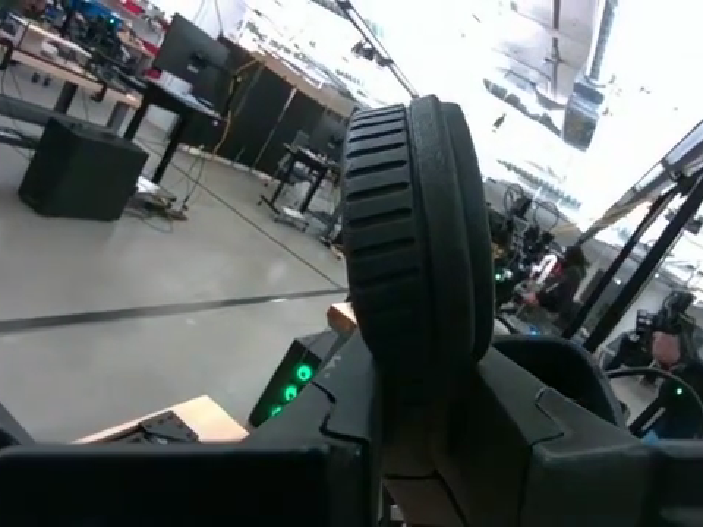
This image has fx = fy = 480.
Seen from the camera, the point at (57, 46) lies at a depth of 2.8 m.
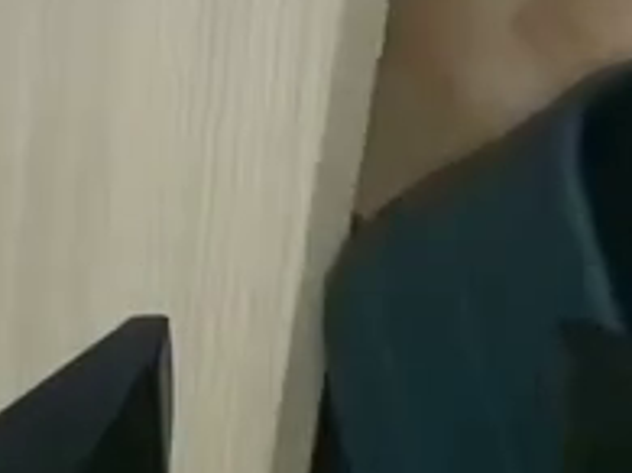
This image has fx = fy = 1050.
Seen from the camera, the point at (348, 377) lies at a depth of 0.2 m.
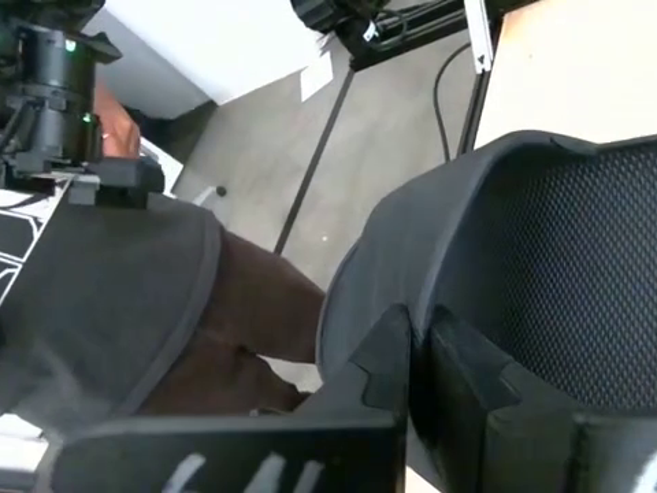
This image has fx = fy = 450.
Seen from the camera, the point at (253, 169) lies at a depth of 3.4 m.
